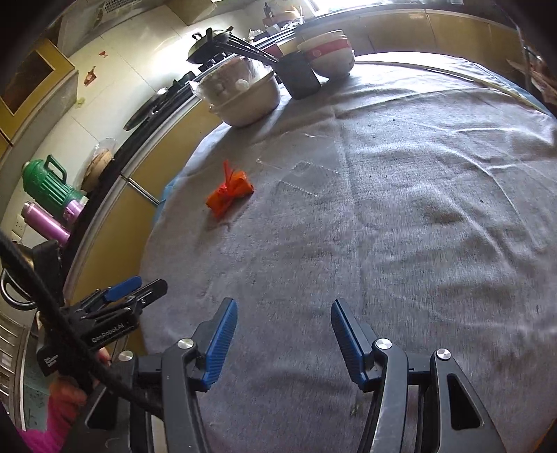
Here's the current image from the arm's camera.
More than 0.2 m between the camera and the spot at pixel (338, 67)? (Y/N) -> Y
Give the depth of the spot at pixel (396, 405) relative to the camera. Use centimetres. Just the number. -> 4.4
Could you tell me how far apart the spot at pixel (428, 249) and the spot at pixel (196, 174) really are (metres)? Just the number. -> 0.442
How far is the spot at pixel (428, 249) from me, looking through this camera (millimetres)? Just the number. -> 134
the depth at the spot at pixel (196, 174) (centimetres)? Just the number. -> 42.2
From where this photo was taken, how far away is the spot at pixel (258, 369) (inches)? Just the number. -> 6.0
